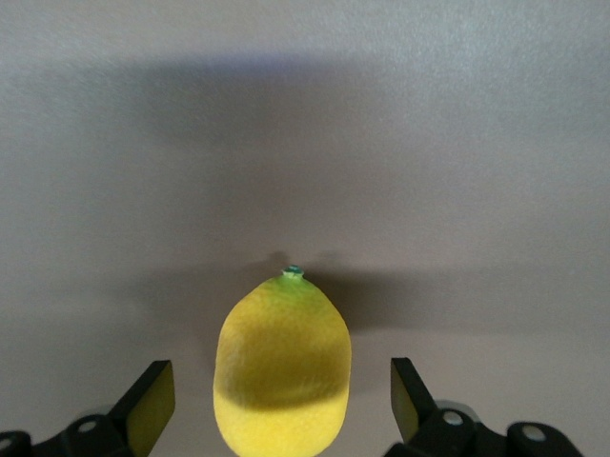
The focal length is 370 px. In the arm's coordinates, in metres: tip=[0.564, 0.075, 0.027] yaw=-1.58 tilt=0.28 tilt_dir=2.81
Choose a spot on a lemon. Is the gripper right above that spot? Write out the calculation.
Lemon: at (284, 347)
Where the gripper would land: (283, 364)
Offset right in the picture ≈ 0.004 m
Offset up in the picture ≈ 0.026 m
Picture right, in the arm's axes = (cos(yaw), sin(yaw)) = (cos(-1.58), sin(-1.58)) = (-0.009, -1.000)
Picture up, in the arm's axes = (-sin(yaw), cos(yaw)) = (1.000, -0.009)
Move = offset right * picture right + offset up * picture up = 0.004 * (-0.009, -1.000) + 0.026 * (1.000, -0.009) = (0.026, -0.004) m
New position = tip + move = (0.564, 0.075) + (0.026, -0.004) = (0.590, 0.071) m
Length of the move = sqrt(0.026^2 + (-0.004)^2) = 0.026 m
Lined up (within 0.02 m)? 0.026 >= 0.02, so no
